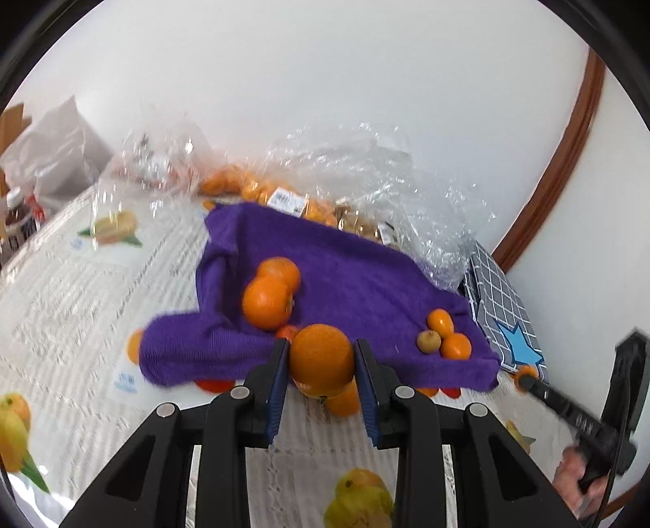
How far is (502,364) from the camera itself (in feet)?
0.966

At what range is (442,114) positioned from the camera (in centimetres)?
38.3

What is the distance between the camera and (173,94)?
30.0cm

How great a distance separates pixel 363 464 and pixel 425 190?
39.2 cm

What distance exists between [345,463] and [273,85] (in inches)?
20.36

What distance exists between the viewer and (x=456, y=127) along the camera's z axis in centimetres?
40.2

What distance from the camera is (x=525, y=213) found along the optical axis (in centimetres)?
53.4

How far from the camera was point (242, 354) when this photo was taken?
0.144 m

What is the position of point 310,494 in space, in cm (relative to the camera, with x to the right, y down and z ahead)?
(-0.7, 13.2, 11.2)

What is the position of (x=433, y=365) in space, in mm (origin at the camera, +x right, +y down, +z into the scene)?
(103, 77, 203)

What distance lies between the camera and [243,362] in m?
0.150

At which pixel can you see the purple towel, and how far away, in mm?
[349,276], 320 mm

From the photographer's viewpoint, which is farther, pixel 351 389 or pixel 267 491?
pixel 351 389

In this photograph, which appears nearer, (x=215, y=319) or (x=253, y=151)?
(x=215, y=319)

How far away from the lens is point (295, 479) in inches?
4.65

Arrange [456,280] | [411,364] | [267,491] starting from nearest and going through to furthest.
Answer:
[267,491] < [411,364] < [456,280]

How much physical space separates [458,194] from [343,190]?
201 mm

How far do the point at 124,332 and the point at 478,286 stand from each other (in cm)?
51.2
